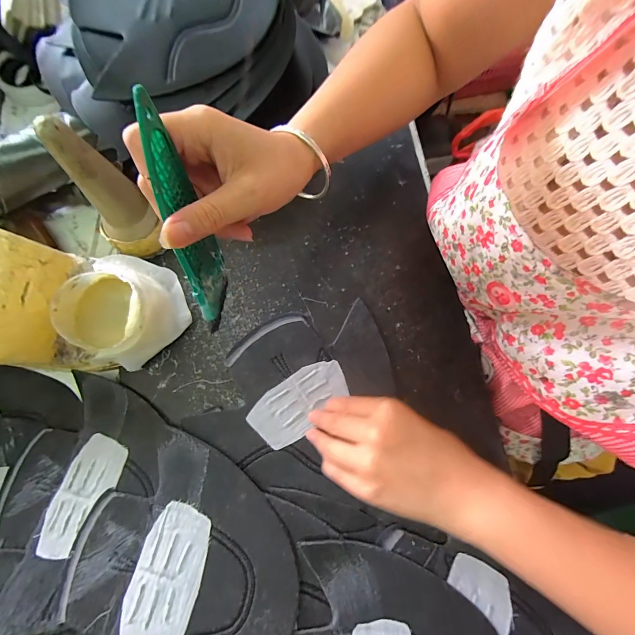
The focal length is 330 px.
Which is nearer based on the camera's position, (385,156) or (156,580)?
(156,580)

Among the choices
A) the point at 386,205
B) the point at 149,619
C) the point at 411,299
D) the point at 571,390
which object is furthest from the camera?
the point at 386,205

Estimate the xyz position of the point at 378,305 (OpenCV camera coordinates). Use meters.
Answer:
(0.062, -0.013, 0.330)

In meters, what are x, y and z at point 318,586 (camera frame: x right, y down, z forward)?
(0.001, 0.205, 0.251)

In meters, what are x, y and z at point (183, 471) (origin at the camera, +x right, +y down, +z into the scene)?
(-0.112, 0.130, 0.275)

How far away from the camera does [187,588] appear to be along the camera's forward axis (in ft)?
0.79

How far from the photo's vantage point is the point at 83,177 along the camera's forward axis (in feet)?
0.87

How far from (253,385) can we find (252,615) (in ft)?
0.55

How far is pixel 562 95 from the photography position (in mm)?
175

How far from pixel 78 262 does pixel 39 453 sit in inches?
7.05

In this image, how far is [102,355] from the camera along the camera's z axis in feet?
0.93

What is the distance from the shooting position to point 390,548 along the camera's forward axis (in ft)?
0.86

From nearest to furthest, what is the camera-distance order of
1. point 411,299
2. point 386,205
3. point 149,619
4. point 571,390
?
point 571,390, point 149,619, point 411,299, point 386,205

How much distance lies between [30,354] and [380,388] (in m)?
0.30

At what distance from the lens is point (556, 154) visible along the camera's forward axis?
17.9 cm

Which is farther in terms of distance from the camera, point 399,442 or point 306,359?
point 306,359

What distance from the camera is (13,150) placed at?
31.9 cm

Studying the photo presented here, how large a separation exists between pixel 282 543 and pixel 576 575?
0.19 meters

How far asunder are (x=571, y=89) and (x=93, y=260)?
36.7cm

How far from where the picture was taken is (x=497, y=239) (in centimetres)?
16.8

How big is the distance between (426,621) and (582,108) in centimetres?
34.5

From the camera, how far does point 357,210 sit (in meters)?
0.36

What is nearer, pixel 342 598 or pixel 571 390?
pixel 571 390
